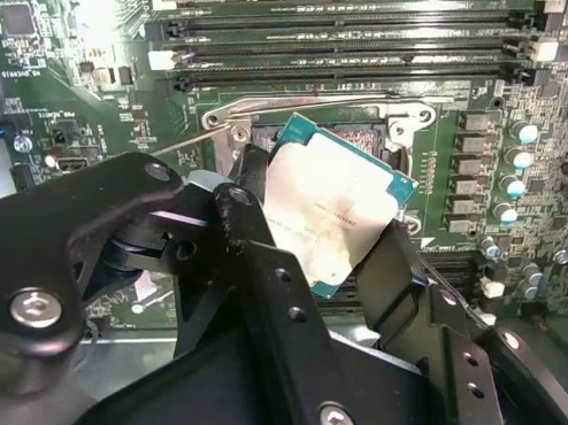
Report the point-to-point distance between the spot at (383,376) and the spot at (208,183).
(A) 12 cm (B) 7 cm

(B)

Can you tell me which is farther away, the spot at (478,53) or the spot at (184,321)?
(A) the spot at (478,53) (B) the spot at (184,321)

(A)

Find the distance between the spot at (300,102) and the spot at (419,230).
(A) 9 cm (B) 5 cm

(A)

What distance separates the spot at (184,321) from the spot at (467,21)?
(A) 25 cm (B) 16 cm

(B)

